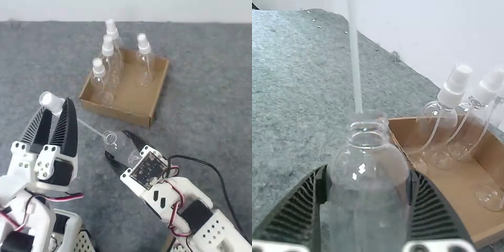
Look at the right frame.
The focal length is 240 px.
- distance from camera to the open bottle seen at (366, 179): 11.5 cm
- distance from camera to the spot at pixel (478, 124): 34.8 cm
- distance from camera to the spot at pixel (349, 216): 12.1 cm
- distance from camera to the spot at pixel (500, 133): 49.0 cm
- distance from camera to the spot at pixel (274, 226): 8.4 cm
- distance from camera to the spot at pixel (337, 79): 46.6 cm
